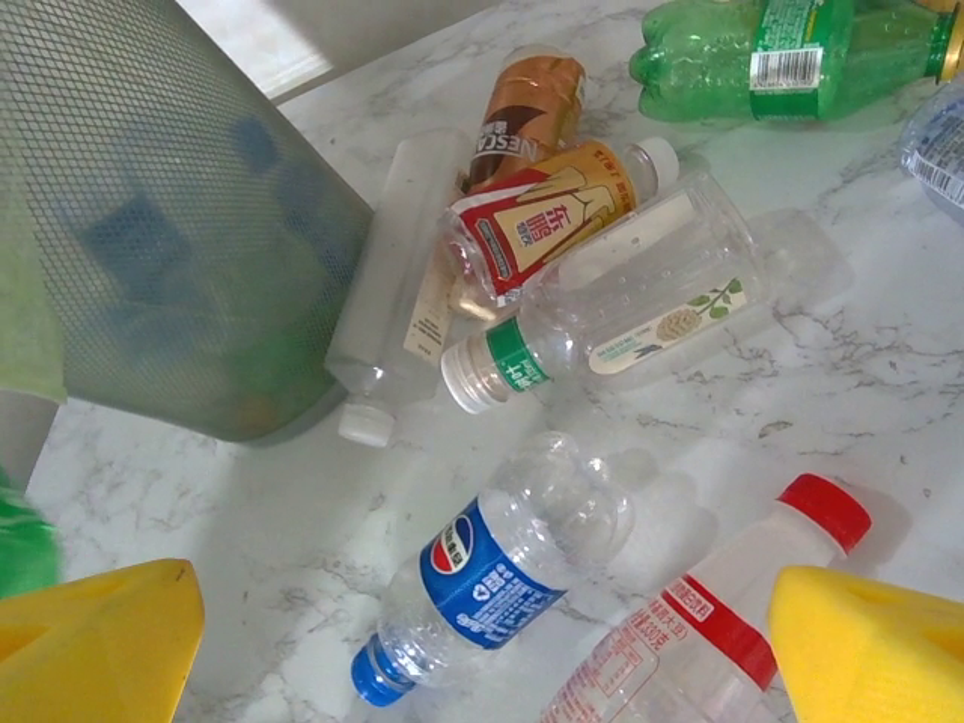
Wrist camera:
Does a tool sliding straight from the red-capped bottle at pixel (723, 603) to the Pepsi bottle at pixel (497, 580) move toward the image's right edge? no
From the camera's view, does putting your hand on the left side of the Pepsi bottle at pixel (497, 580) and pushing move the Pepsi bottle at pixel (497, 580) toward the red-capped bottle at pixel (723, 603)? yes
